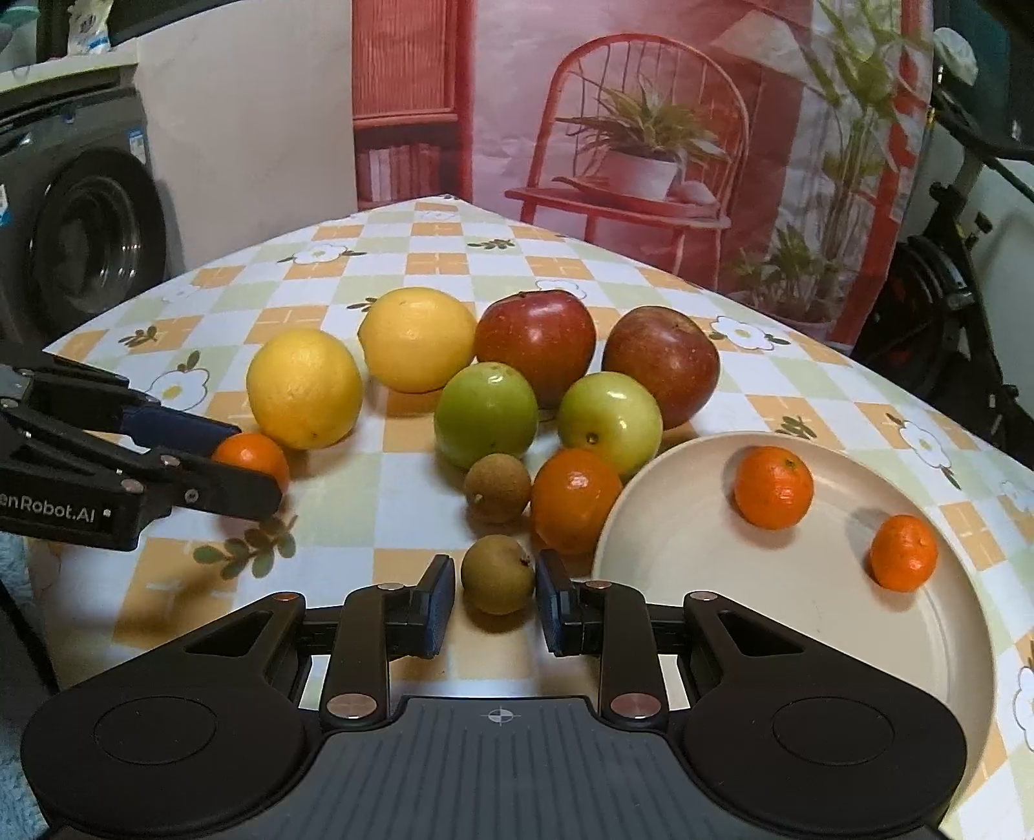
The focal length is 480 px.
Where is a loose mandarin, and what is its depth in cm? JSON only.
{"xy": [576, 501], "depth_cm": 17.3}
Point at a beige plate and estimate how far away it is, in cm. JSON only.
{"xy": [810, 581], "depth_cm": 17.3}
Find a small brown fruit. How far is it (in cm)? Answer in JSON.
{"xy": [498, 576], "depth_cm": 14.1}
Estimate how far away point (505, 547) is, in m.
0.15
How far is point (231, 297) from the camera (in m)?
0.35
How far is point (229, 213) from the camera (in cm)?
101.3
